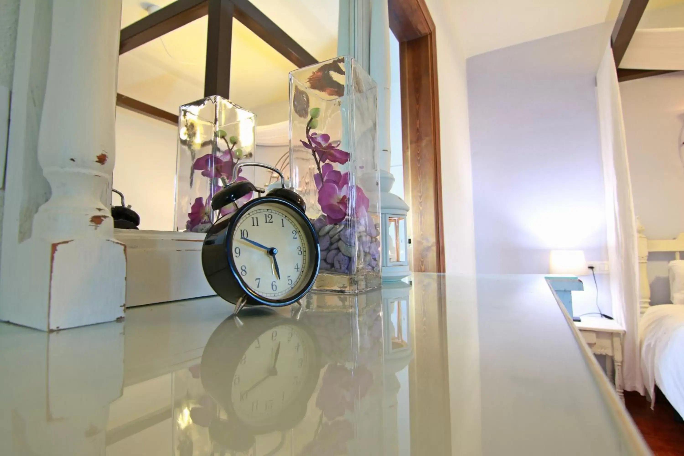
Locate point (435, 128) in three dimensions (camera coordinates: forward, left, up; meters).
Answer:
(1.81, -0.49, 0.52)

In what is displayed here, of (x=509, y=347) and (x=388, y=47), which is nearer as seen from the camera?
(x=509, y=347)

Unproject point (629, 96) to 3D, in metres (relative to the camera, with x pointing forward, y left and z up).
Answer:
(2.63, -2.18, 1.00)

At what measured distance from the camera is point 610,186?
231 centimetres

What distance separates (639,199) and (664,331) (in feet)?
3.85

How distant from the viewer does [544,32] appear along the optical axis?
8.77ft

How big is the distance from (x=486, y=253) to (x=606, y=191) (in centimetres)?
91

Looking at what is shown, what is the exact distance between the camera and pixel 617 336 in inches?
83.6

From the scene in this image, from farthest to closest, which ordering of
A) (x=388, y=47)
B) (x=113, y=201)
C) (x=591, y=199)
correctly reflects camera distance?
(x=591, y=199), (x=388, y=47), (x=113, y=201)

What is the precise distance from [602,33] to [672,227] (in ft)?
4.98

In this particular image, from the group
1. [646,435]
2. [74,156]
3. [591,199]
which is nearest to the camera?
[74,156]

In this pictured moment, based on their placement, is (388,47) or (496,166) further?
(496,166)

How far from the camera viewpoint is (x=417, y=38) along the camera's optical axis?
6.09ft

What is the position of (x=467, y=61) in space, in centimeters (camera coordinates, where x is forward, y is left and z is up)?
(301, -109, 145)

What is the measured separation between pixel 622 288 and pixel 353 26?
2194 mm

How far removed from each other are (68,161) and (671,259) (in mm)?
3392

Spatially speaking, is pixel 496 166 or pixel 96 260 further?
pixel 496 166

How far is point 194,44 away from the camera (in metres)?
0.84

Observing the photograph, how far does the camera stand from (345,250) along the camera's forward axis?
0.55m

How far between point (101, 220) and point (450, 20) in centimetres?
260

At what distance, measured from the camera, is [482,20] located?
8.14 feet

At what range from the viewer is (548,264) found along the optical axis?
2.62 meters

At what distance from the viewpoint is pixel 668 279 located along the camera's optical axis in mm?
2459
